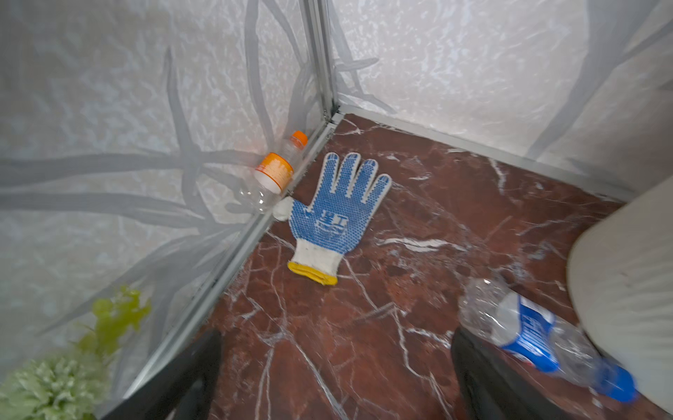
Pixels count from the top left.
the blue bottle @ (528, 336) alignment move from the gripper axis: Right: 7.7 inches / down: 4.9 inches
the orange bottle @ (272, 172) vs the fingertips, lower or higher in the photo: Higher
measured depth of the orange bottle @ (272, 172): 15.5 inches
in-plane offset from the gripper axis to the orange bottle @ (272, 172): Left: 3.9 inches / down: 1.5 inches
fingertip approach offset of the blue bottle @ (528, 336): 3.7 inches
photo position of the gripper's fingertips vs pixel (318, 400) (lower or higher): Higher
